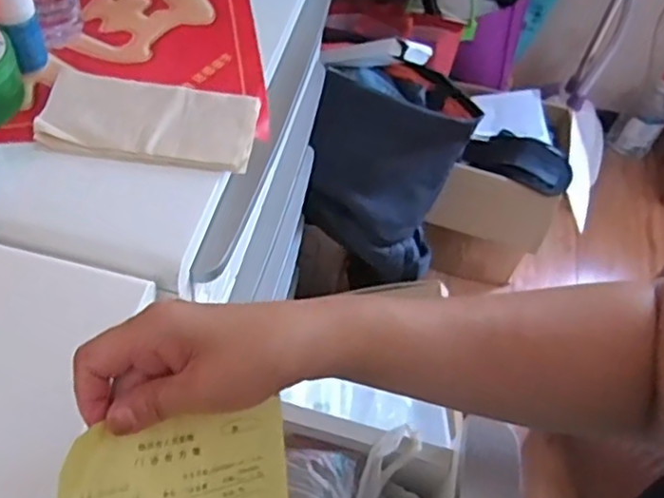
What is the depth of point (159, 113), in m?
0.561
